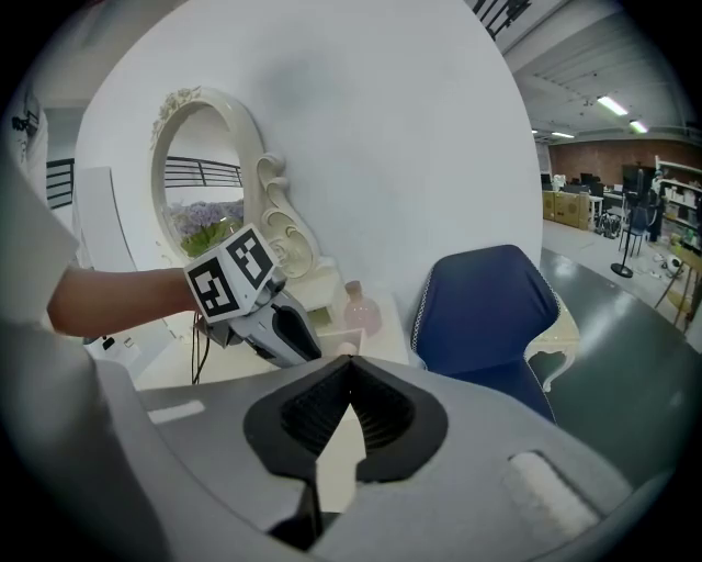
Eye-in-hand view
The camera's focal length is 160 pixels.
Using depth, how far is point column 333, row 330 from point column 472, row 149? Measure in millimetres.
Looks like 558 mm.

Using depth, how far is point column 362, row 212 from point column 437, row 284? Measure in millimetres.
Looks like 264 mm.

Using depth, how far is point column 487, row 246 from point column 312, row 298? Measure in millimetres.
Looks like 490 mm.

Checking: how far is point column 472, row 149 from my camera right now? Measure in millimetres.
Maybe 298 mm.

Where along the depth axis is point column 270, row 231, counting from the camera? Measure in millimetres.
That's 382 mm.

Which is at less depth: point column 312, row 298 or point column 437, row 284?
Point column 312, row 298 sits closer.

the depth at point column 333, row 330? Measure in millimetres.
That's 356 mm.

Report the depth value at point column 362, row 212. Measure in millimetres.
Approximately 391 mm.

